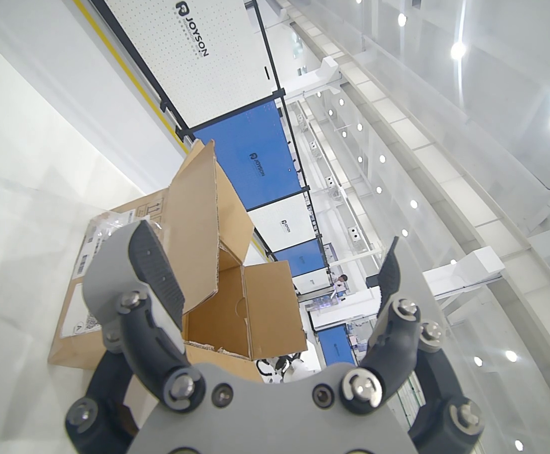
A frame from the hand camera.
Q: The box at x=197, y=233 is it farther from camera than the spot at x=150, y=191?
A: no
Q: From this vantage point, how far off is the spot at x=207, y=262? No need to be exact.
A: The image puts the spot at x=207, y=262 at a depth of 23 centimetres.
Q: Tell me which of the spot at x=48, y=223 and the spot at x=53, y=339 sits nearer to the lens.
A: Of the spot at x=48, y=223 and the spot at x=53, y=339, the shallower in depth is the spot at x=53, y=339.
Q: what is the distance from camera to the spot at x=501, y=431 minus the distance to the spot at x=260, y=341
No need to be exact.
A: Along the optical axis, the spot at x=501, y=431 lies beyond the spot at x=260, y=341 by 448 centimetres.
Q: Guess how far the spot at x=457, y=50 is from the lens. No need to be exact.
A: The depth at the spot at x=457, y=50 is 462 centimetres.
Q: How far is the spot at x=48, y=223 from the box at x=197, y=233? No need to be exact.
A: From the spot at x=48, y=223 to the box at x=197, y=233 it is 26 centimetres.
